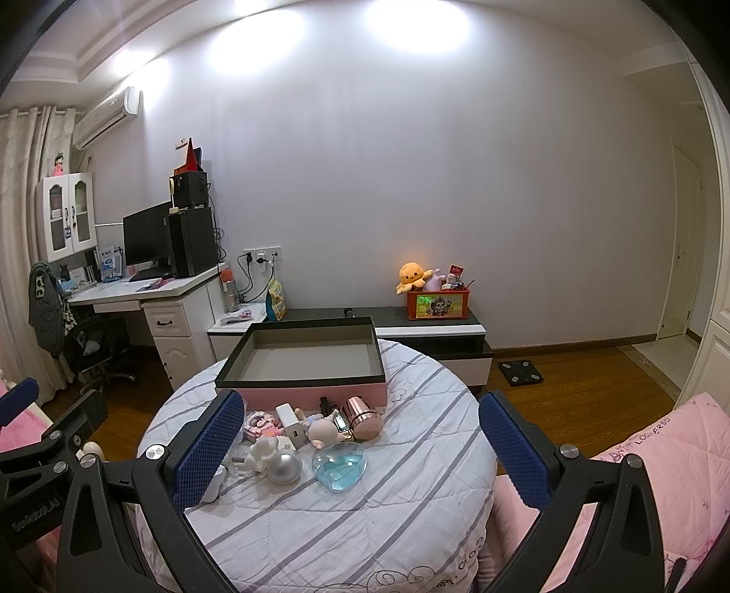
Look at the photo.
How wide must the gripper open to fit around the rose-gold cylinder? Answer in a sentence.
That'd be about 4 cm.
